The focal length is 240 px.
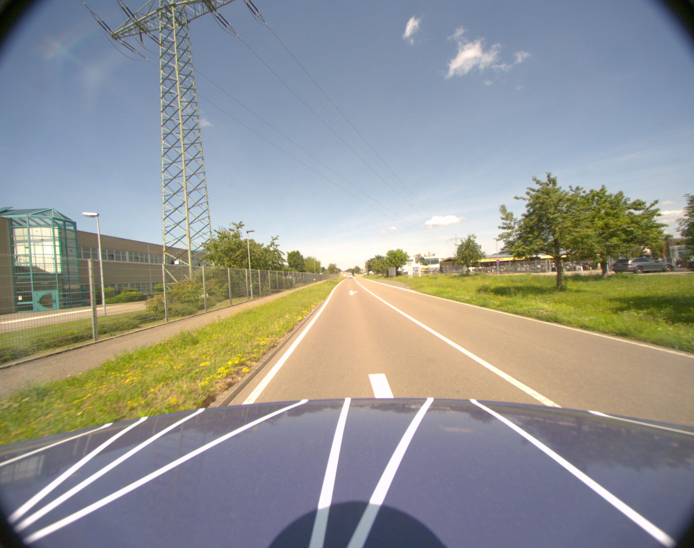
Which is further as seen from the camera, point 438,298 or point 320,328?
point 438,298

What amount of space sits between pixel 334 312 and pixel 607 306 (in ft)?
34.3

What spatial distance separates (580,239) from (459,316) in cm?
652

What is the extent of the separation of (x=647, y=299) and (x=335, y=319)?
1185cm

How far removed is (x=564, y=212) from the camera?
38.6ft

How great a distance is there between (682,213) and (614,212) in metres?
9.74

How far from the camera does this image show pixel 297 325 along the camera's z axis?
773cm

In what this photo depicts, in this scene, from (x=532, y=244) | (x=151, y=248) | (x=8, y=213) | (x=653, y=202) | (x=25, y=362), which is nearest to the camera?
(x=25, y=362)

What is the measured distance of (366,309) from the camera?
11366mm

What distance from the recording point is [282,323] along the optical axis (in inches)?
309

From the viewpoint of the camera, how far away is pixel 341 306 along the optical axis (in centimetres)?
1302

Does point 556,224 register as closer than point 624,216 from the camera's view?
Yes

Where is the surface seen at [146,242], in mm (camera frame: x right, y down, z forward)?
(-37869, -6432, 45670)

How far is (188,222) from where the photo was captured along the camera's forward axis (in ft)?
73.5

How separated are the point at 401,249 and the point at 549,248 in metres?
52.3

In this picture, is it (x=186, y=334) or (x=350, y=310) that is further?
(x=350, y=310)

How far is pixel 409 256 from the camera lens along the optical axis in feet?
205

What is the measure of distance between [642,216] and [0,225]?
183 feet

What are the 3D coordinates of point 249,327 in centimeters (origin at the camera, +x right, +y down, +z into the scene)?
(-306, 157, 755)

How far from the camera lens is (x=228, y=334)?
6752mm

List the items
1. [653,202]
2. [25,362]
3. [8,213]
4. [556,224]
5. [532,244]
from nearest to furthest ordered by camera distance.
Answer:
[25,362]
[556,224]
[532,244]
[653,202]
[8,213]

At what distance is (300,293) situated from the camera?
795 inches

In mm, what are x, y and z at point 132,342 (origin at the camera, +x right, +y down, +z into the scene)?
(-5844, 1792, 6614)
